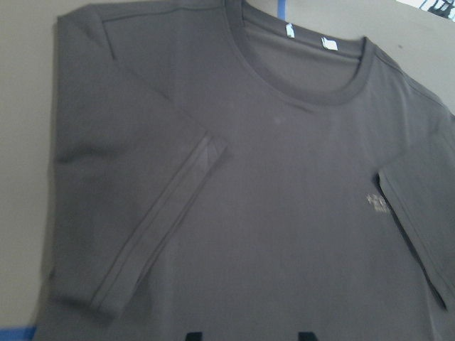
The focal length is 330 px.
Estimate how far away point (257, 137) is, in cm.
32.3
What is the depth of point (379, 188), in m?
0.366
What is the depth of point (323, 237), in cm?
32.4
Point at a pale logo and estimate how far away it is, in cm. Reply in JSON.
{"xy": [377, 200], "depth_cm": 36.0}
